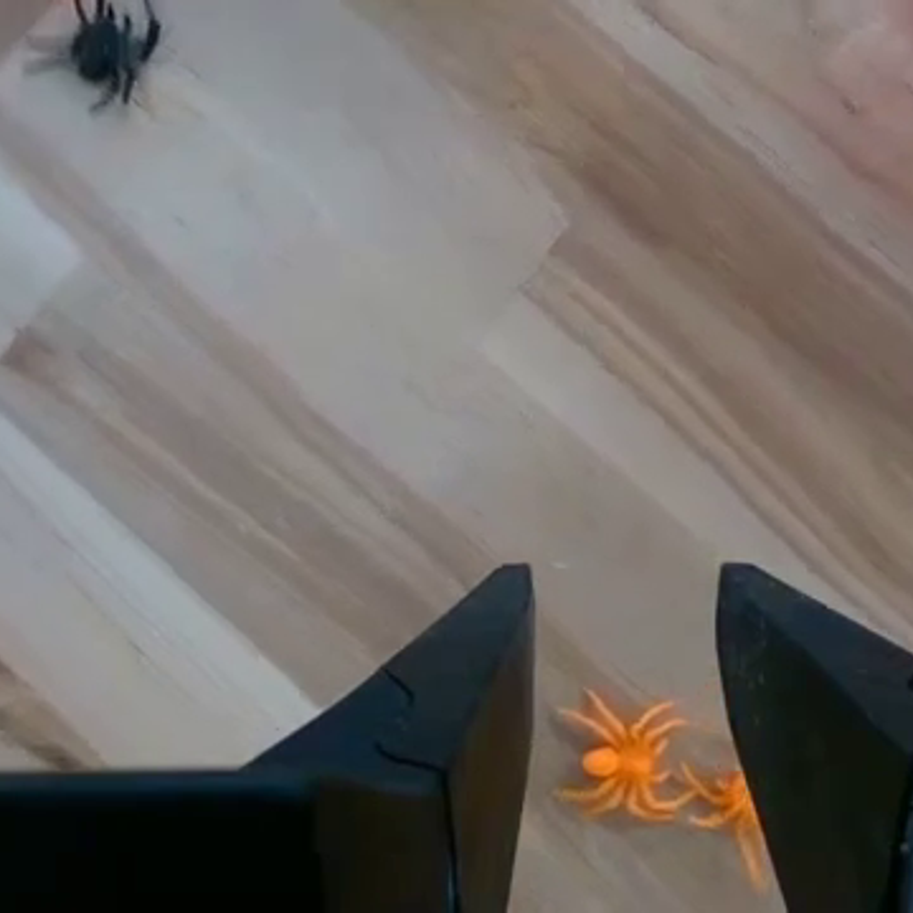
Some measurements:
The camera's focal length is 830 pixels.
- range to the black spider at <105, 54> from gripper tips (m): 0.197
- jaw tip to the orange spider at <625, 759> distance (m): 0.094
